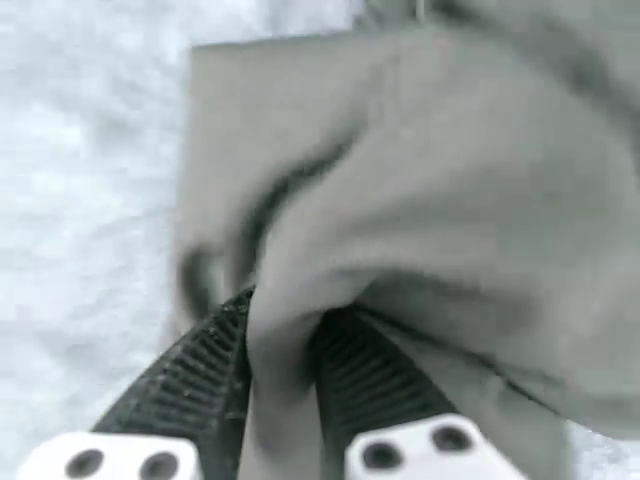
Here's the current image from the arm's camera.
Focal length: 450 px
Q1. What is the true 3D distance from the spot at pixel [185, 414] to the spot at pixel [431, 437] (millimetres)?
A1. 44 mm.

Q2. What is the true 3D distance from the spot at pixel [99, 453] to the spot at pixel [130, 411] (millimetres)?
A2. 10 mm.

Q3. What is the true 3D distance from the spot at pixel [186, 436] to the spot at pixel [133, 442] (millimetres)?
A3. 9 mm.

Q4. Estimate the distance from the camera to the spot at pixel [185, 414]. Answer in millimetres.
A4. 84 mm.

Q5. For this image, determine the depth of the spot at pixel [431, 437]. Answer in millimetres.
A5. 77 mm.

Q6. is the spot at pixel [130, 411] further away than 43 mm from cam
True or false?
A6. True.

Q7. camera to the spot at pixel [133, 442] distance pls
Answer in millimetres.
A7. 75 mm.

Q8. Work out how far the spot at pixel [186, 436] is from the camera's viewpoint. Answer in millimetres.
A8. 80 mm.

